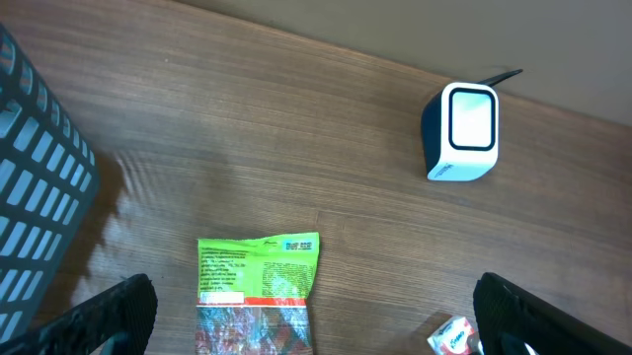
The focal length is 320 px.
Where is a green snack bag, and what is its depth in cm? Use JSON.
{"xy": [258, 271], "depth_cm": 36.3}
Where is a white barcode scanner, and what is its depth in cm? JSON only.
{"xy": [459, 116], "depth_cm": 42.8}
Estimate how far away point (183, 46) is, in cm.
47.6
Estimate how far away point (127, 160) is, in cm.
40.5
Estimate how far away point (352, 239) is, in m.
0.424
